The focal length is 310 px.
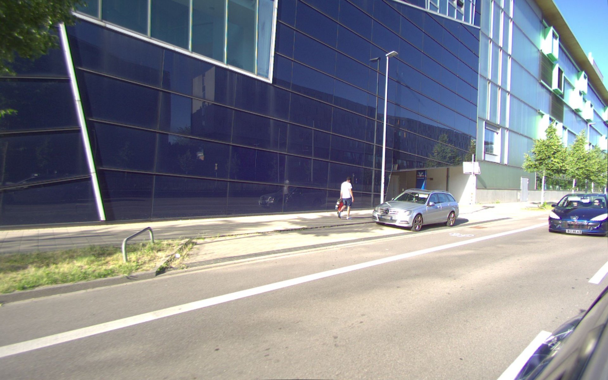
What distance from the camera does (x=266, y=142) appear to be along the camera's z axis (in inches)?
515

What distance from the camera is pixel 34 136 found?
843 cm

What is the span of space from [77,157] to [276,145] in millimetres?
7087

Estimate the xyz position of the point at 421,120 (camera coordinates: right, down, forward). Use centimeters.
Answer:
(811, -421, 2094)

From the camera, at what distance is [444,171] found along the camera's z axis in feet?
95.6

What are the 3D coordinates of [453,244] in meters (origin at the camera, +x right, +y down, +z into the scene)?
(4.21, 1.53, 8.62)

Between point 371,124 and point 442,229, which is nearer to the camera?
point 442,229

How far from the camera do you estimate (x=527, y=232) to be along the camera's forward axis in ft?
37.0

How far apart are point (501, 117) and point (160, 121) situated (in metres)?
31.6

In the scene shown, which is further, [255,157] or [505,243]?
[255,157]

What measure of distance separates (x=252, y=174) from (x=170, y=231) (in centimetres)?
461

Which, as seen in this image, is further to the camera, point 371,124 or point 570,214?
point 371,124

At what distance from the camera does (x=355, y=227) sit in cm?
1141

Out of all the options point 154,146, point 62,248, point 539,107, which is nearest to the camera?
point 62,248

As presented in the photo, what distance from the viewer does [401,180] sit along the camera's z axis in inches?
909

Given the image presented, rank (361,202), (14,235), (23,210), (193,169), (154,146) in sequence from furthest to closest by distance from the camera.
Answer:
1. (361,202)
2. (193,169)
3. (154,146)
4. (23,210)
5. (14,235)

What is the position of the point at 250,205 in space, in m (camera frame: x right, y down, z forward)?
(-1.99, 0.73, 12.75)

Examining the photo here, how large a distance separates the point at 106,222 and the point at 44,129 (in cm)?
296

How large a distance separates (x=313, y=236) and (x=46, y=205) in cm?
743

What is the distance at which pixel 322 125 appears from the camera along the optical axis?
49.8 feet

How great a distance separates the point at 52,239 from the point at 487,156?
1243 inches

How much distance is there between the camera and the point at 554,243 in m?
9.08

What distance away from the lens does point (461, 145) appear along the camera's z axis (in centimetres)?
2509
